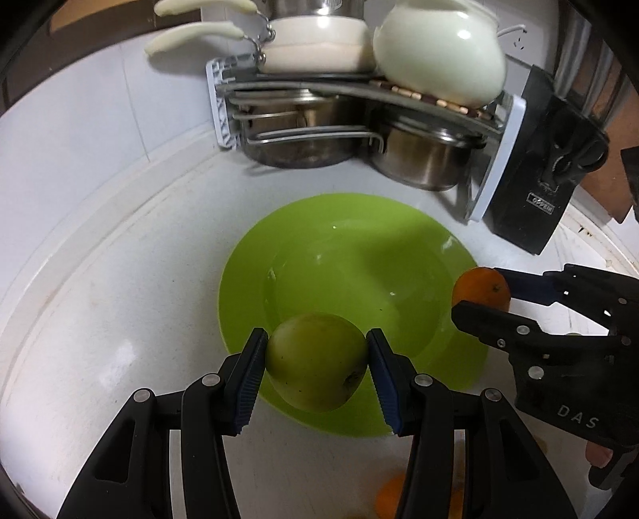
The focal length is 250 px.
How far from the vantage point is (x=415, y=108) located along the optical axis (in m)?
0.189

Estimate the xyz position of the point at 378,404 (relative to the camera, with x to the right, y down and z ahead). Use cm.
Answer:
(3.8, 8.2, 13.3)

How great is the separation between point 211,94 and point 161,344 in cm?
34.8

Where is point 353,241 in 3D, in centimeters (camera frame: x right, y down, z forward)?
(3.4, -2.8, 22.9)

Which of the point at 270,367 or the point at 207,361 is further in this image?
the point at 207,361

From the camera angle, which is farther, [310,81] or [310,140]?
[310,140]

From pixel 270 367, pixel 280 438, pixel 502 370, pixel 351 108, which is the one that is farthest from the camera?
pixel 351 108

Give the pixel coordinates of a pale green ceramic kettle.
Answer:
[439, 52]

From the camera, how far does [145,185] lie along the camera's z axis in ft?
0.907

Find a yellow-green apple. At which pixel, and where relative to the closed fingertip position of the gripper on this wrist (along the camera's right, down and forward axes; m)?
[316, 367], offset (0.000, 0.003, -0.039)

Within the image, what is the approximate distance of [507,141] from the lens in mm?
155

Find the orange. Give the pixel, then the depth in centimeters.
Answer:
(481, 290), 12.1 centimeters

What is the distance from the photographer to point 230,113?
31.3 cm

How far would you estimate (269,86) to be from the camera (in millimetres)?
237

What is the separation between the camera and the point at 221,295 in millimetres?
172

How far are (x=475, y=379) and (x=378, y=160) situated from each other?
0.958ft

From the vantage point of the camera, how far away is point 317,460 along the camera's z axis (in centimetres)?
12.1

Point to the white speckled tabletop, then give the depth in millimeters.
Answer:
(120,319), 175 millimeters

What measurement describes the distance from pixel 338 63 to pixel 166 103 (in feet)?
0.809

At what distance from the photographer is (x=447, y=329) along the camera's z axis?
0.168 metres

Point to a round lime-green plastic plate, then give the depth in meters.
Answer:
(360, 256), 0.218 meters

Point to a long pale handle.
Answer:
(197,32)

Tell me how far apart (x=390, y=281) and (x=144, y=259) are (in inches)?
9.94
